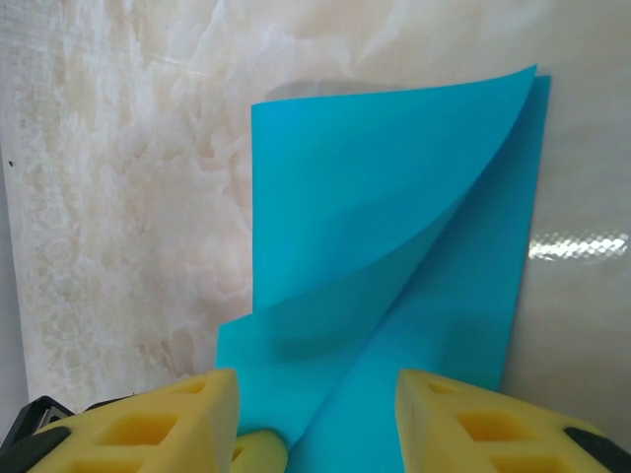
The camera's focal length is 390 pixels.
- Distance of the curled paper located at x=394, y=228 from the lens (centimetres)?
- The curled paper located at x=394, y=228 sits about 10.4cm away.
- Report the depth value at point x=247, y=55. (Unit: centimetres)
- Looks like 14.7cm.
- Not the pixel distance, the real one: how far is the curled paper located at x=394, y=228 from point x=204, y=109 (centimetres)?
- 11.1cm or so.
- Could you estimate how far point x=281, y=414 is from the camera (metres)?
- That's 0.130m.
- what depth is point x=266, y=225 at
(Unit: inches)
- Roughly 5.5in from the viewpoint.
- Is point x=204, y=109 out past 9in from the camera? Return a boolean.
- False
